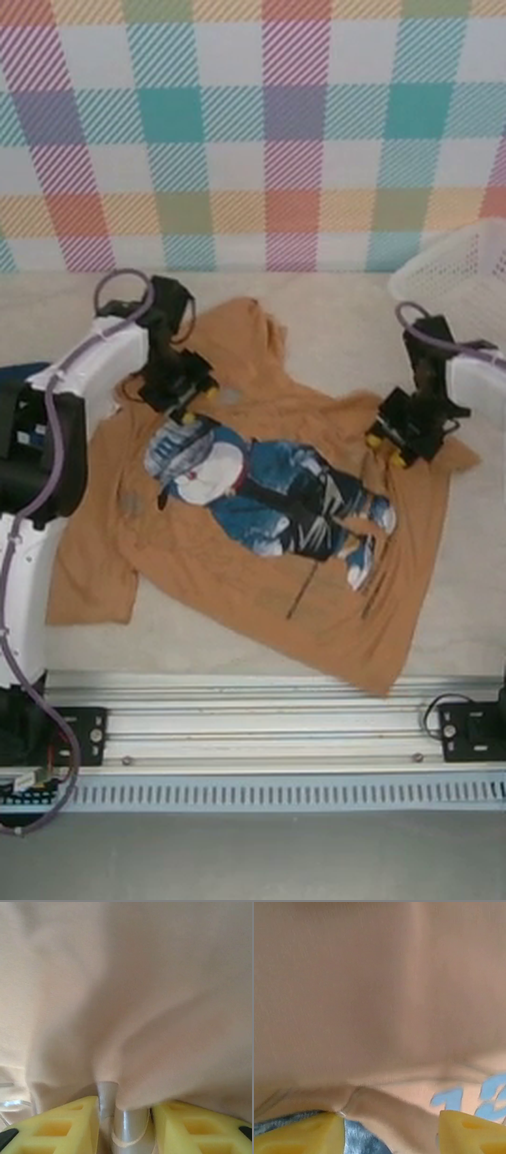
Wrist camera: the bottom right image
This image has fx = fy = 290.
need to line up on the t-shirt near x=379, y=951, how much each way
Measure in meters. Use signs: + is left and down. (+0.003, -0.056)
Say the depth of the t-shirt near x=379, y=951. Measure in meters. 0.069
